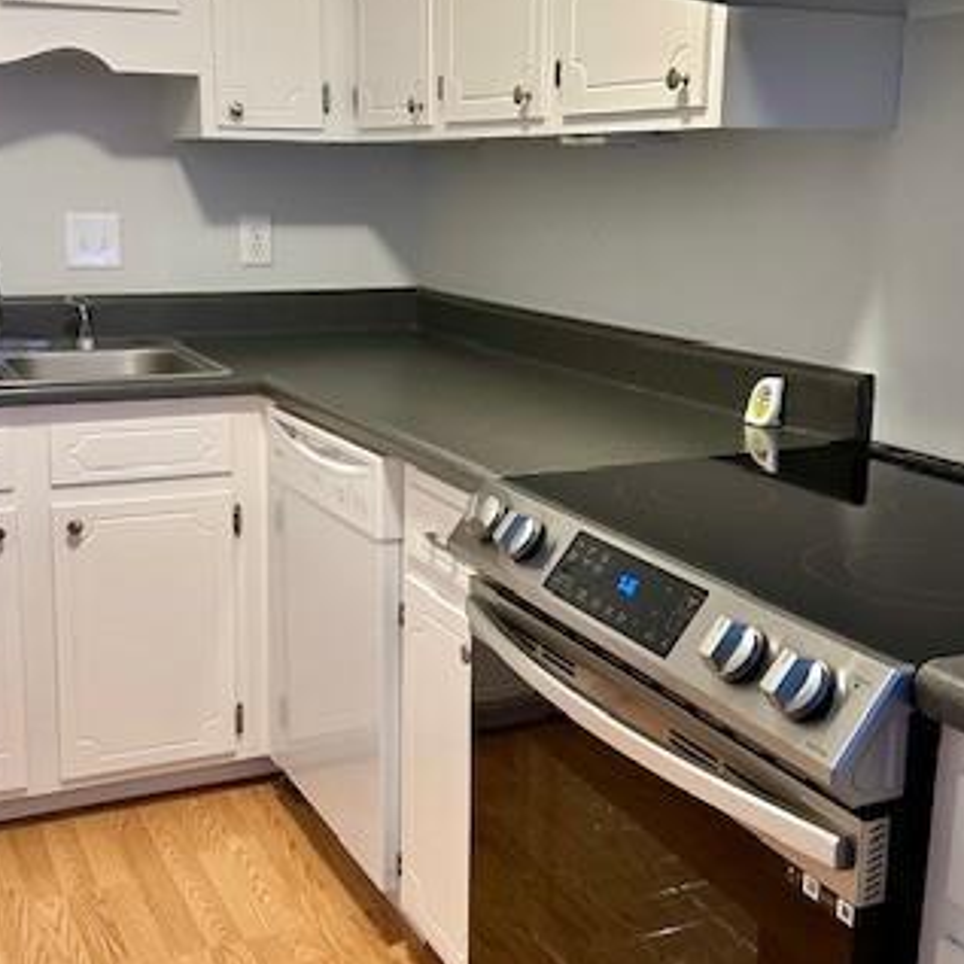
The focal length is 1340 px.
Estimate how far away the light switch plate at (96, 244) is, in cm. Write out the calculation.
Edge pixels: (94, 211), (94, 270)
Real span ≈ 13.7 cm
Span in pixels = 270 - 211 = 59 px
Distance = focal length × real span / span in pixels = 1340 × 13.7 / 59 = 311.2 cm
